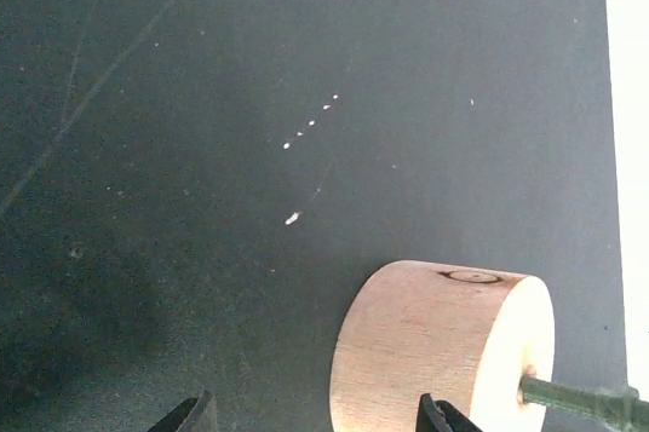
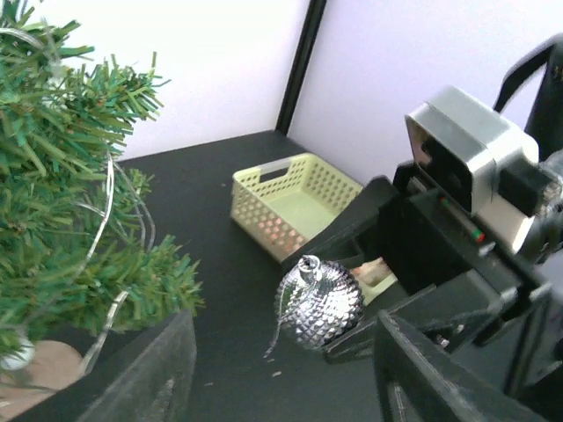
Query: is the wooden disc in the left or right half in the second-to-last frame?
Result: right
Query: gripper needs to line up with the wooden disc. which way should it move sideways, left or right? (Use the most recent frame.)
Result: left
